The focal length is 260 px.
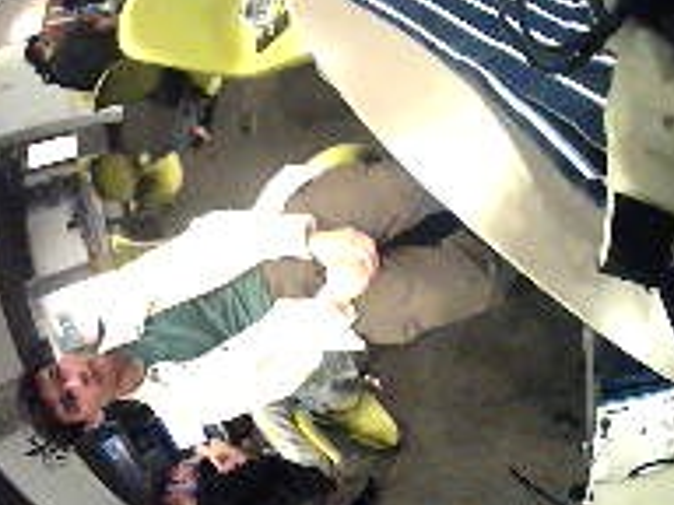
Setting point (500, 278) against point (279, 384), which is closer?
point (500, 278)

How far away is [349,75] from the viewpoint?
0.248 m

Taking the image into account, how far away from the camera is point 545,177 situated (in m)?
0.166

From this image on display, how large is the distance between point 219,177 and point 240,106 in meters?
0.546

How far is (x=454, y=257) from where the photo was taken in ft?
1.508

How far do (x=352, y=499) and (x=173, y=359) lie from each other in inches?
36.83

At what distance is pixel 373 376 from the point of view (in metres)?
1.320

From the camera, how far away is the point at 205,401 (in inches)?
19.65

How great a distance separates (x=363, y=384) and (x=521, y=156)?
55.14 inches

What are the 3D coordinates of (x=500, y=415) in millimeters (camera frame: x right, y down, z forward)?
(756, 688, 920)

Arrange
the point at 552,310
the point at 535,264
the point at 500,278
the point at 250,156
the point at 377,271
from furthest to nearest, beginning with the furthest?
the point at 250,156
the point at 552,310
the point at 377,271
the point at 500,278
the point at 535,264

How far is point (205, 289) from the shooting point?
0.567 m

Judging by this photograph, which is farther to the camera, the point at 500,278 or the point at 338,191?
the point at 338,191

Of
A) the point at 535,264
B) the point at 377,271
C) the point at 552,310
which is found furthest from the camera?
the point at 552,310

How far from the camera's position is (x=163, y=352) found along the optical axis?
493 millimetres

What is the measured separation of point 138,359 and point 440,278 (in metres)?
0.680

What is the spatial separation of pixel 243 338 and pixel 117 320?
1.020ft

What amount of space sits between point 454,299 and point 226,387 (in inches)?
20.56

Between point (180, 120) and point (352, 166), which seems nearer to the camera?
point (352, 166)

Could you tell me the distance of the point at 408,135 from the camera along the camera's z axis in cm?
22.8

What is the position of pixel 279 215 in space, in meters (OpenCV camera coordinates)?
(-0.125, -0.084, 0.576)

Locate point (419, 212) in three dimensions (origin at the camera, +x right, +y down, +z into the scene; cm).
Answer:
(16.3, -8.4, 52.3)

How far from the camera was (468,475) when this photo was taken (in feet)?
3.333
